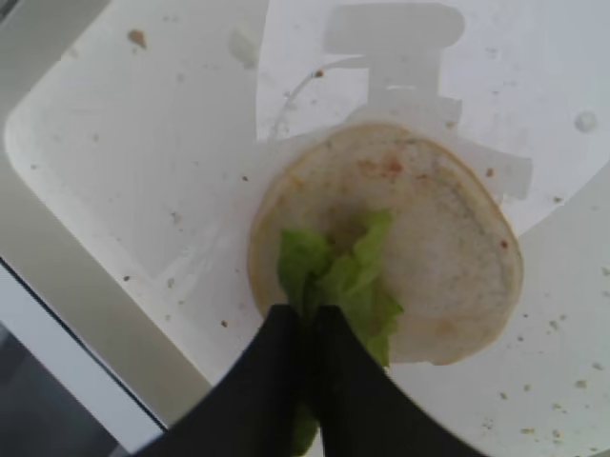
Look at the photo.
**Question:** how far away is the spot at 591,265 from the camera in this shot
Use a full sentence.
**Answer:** The range from the camera to the spot at 591,265 is 15.4 centimeters.

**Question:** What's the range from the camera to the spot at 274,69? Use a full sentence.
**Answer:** The distance between the lens and the spot at 274,69 is 14.9 centimeters.

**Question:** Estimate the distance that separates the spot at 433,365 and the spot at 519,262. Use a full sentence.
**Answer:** In the real scene, the spot at 433,365 and the spot at 519,262 are separated by 5.7 centimeters, point to point.

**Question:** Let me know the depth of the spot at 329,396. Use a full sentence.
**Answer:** In camera coordinates, the spot at 329,396 has a depth of 7.7 centimeters.

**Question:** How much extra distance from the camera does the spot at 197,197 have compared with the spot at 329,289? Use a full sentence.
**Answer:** The range offset of the spot at 197,197 beyond the spot at 329,289 is 4.9 centimeters.

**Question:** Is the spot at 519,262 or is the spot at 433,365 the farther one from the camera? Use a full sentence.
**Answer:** Seen from the camera, of the spot at 519,262 and the spot at 433,365 the further one is the spot at 433,365.

